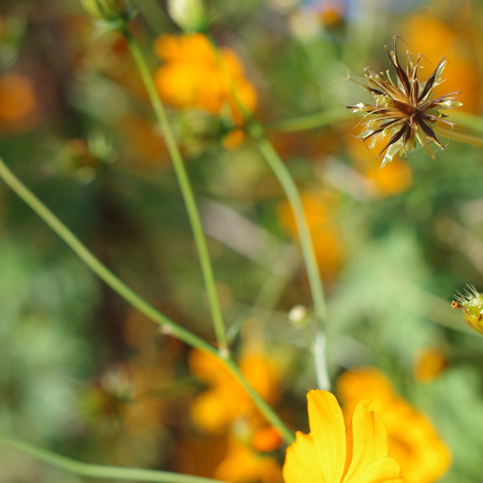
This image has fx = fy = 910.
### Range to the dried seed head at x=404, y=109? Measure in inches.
Around 7.5 inches.

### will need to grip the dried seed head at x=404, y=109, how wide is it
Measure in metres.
Approximately 0.024 metres.

